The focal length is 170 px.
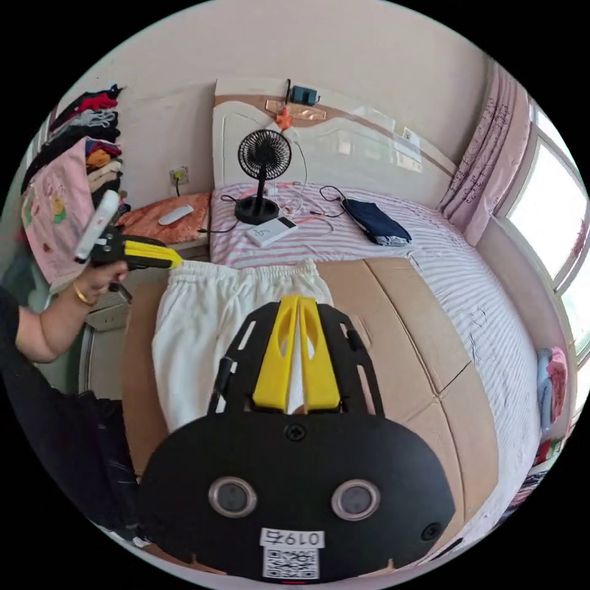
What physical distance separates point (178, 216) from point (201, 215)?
0.376 feet

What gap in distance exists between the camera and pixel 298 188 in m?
0.833

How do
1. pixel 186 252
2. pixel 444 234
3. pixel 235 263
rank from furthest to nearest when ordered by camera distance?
1. pixel 444 234
2. pixel 186 252
3. pixel 235 263

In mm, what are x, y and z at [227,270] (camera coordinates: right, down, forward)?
(-183, -74, 434)

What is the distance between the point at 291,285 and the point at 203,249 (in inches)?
18.39

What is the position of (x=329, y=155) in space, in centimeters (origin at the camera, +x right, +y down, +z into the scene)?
(19.5, -83.2, 78.7)

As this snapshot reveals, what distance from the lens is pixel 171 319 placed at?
1.134 feet

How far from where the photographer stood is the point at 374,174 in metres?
0.943

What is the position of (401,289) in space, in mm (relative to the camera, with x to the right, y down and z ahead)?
(383, -33, 558)

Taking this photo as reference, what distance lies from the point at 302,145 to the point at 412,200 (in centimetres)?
112.3

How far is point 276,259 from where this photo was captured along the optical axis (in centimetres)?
54.6

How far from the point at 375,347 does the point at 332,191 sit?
2.984 ft

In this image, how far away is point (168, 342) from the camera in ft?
1.047

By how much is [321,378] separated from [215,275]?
428 millimetres

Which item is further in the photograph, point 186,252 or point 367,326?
point 186,252

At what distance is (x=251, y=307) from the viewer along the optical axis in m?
0.395

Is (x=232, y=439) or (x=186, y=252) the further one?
(x=186, y=252)

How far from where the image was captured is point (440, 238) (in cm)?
96.3

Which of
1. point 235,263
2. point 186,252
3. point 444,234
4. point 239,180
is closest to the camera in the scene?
point 235,263

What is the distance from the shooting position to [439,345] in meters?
0.441

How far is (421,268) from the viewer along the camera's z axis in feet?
2.276

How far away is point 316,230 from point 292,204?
21.8cm

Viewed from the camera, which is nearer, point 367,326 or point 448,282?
point 367,326
